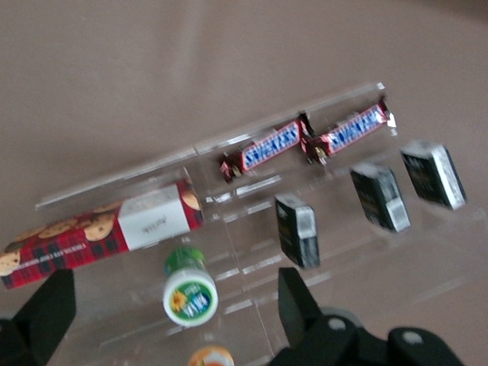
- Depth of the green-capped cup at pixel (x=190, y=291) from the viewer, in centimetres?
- ~35.3cm
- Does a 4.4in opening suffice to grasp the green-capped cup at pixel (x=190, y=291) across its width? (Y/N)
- Y
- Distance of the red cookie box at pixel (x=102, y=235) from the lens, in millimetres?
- ~396mm
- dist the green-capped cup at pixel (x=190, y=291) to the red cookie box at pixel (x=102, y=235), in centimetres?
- ~11.8cm
